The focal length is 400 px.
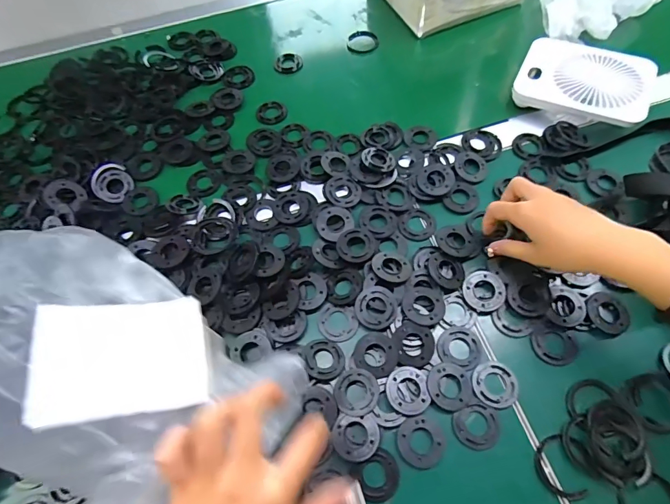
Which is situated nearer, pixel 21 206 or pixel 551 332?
pixel 551 332

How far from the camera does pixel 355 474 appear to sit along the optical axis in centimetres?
37.0

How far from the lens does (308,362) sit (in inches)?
15.72

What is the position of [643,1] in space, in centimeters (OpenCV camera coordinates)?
(45.4, -36.8, 57.6)

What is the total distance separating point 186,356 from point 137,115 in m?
0.451

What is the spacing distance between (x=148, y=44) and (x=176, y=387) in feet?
2.030

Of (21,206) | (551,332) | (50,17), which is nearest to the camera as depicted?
(551,332)

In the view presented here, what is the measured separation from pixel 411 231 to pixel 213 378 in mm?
288

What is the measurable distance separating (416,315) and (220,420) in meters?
0.232

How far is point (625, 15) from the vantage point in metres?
0.589

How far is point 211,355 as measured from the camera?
0.292m

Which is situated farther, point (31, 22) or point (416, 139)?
point (31, 22)

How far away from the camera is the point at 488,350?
1.342 ft

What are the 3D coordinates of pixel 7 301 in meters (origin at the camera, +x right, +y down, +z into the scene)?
(-0.217, 0.032, 0.265)

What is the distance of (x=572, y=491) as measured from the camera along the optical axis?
13.77 inches

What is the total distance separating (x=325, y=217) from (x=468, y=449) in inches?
11.08

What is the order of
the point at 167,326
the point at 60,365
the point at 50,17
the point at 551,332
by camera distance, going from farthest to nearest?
the point at 50,17 > the point at 551,332 > the point at 167,326 > the point at 60,365

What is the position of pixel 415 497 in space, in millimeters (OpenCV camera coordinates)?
(73, 220, 356)

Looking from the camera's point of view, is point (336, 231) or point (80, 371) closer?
point (80, 371)

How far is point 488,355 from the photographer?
407mm

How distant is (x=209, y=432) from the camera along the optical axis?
9.40 inches

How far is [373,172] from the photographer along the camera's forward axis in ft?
1.640

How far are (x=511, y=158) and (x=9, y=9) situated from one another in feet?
6.231
